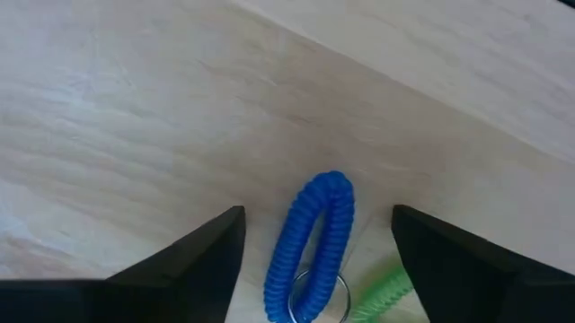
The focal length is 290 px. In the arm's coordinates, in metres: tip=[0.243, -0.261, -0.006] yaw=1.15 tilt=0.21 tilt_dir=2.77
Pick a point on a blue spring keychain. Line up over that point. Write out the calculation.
Blue spring keychain: pixel (314, 242)
Going straight down, the gripper lands at: (316, 215)
Error right in the image: about -0.002 m
Error up in the image: about -0.011 m
Image right, in the arm's axes = (cos(yaw), sin(yaw)) = (cos(1.15), sin(1.15)) = (0.408, 0.913)
Image up, in the arm's axes = (-sin(yaw), cos(yaw)) = (-0.913, 0.408)
Move = error right * image right + error up * image up = -0.002 * (0.408, 0.913) + (-0.011) * (-0.913, 0.408) = (0.009, -0.006) m
Target = tip + move = (0.243, -0.261) + (0.009, -0.006) = (0.252, -0.267) m
Length of the move = sqrt(0.009^2 + (-0.006)^2) = 0.011 m
Lined up before moving (within 0.02 m)? 0.011 < 0.02, so yes
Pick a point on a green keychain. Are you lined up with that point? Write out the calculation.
Green keychain: pixel (382, 292)
Going straight down, the gripper lands at: (316, 215)
Error right in the image: about 0.026 m
Error up in the image: about -0.030 m
Image right, in the arm's axes = (cos(yaw), sin(yaw)) = (cos(1.15), sin(1.15)) = (0.408, 0.913)
Image up, in the arm's axes = (-sin(yaw), cos(yaw)) = (-0.913, 0.408)
Move = error right * image right + error up * image up = 0.026 * (0.408, 0.913) + (-0.030) * (-0.913, 0.408) = (0.038, 0.011) m
Target = tip + move = (0.243, -0.261) + (0.038, 0.011) = (0.281, -0.250) m
Length of the move = sqrt(0.038^2 + 0.011^2) = 0.040 m
Lined up (within 0.02 m)? 0.040 >= 0.02, so no
